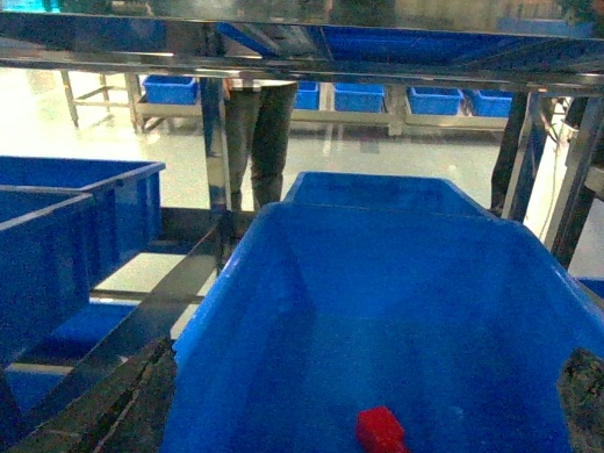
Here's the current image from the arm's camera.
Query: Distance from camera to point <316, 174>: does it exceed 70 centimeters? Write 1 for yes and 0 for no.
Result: 1
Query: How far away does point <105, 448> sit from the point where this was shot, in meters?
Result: 0.071 meters
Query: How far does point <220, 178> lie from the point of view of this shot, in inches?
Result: 42.1 inches
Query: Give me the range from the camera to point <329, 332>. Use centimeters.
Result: 61.9 centimeters
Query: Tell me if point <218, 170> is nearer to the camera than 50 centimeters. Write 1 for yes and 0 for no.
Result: 0
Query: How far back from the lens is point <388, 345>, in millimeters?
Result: 598 millimeters
